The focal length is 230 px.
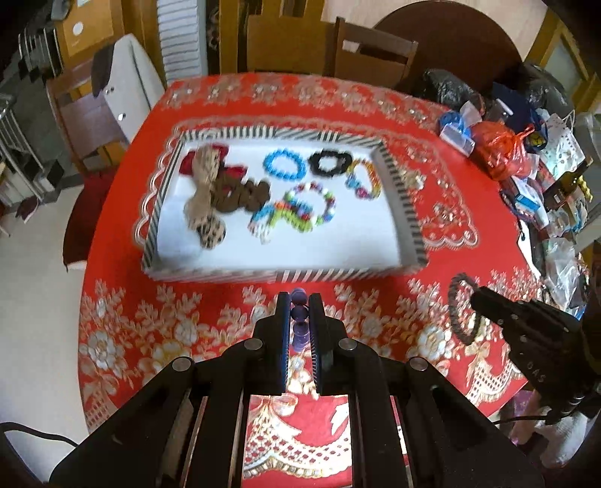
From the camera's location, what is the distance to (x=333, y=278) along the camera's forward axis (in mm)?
247

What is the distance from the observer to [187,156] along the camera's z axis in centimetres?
30.1

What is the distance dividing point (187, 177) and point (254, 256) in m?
0.16

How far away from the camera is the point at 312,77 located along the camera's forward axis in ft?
1.68

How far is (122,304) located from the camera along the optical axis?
212 mm

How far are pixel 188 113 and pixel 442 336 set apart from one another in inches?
23.03

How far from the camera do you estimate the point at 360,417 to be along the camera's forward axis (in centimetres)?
4.7

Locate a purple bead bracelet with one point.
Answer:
[299, 312]

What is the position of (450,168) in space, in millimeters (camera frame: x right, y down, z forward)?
(344, -173, 417)

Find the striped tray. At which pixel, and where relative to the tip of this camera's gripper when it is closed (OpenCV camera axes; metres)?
(210, 276), offset (-0.089, -0.003, 0.094)

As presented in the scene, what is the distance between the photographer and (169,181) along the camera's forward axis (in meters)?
0.27

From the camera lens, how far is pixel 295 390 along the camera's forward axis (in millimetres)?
204

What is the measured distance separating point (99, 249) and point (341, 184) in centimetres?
36.6

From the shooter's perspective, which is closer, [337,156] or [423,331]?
[423,331]

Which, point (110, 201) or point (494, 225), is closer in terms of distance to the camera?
point (110, 201)

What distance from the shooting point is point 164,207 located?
8.90 inches

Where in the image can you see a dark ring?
(461, 312)

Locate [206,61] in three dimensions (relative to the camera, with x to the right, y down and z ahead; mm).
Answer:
(-456, -919, 817)

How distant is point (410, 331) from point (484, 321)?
15.9 centimetres

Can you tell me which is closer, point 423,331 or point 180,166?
point 423,331
